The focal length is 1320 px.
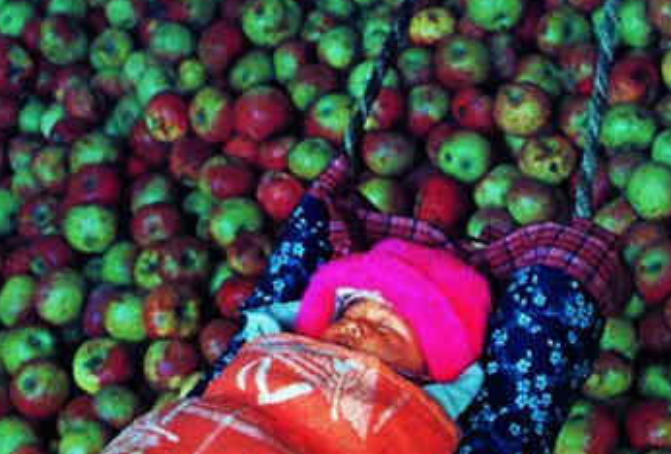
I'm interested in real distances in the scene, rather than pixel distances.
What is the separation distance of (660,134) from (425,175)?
74 centimetres

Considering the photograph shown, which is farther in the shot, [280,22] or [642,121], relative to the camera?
[280,22]

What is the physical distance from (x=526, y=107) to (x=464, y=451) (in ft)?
5.25

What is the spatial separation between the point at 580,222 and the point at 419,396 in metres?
0.73

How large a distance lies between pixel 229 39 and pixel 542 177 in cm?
129

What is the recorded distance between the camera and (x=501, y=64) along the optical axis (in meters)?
4.23

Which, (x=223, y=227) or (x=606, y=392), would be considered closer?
(x=606, y=392)

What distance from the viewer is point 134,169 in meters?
4.63

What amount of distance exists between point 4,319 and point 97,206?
0.48m

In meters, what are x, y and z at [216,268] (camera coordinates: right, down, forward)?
(-0.37, 0.13, 4.25)

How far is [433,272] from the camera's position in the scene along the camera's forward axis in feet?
9.82

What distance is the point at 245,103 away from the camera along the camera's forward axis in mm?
4433

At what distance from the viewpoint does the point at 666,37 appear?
4.07 m

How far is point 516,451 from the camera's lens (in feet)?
8.89

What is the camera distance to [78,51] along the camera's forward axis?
16.4ft

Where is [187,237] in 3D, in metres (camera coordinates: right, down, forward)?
(-0.46, 0.03, 4.26)

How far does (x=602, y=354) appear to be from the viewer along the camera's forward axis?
141 inches

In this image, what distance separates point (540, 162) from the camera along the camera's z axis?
3958mm

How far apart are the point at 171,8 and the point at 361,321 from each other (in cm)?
233

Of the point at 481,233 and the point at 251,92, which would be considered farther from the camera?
the point at 251,92

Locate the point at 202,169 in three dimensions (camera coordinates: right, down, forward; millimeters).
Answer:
(-431, -187, 4436)
